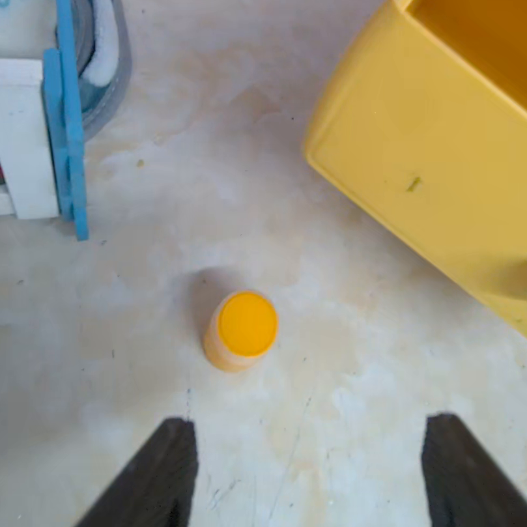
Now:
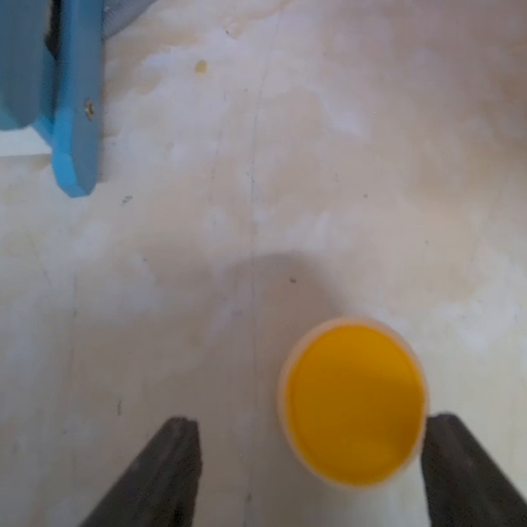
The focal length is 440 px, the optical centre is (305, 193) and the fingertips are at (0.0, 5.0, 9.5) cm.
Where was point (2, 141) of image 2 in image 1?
[33, 210]
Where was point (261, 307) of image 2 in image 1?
[188, 296]
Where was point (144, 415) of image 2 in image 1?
[128, 357]
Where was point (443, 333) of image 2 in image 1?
[282, 302]
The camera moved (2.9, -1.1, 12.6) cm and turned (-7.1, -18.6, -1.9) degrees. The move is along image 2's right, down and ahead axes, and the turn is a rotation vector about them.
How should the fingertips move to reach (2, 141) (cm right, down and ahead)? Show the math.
Match in image 1: (33, 210)
Lens distortion: small
Corrected for the turn = (33, 210) rotated by (7.1, 18.6, 1.9) degrees = (202, 151)
Shift in x = 202 - 2 = 200 px
Pixels from centre = 202 - 305 = -103 px
Depth = (focal length × move right - pixels from centre × move ahead) / shift = (440 × 2.9 - (-103) × 12.6) / 200 = (1276 - (-1297.8)) / 200 = 2573.8 / 200 = 12.9 cm
Right of the camera = (x - centre x) × depth / focal length = (2 - 305) × 12.9 / 440 = -8.9 cm
Down from the camera = (y - centre y) × depth / focal length = (141 - 193) × 12.9 / 440 = -1.5 cm
From the fingertips = (right, down, depth) - fingertips = (-8.9, -1.5, 12.9) - (0.0, 5.0, 9.5) = (-8.9, -6.5, 3.4) cm
Between the fingers? no
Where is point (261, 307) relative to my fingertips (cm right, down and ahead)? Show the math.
Match in image 1: (188, 296)
Lens distortion: small, but non-square pixels can throw off triangulation
Depth by eye ≈ 13.4 cm
Right of the camera ≈ -1.4 cm
Down from the camera ≈ 3.2 cm
From the fingertips = (right, down, depth) - fingertips = (-1.4, 3.2, 13.4) - (0.0, 5.0, 9.5) = (-1.4, -1.8, 3.9) cm
Between the fingers? no
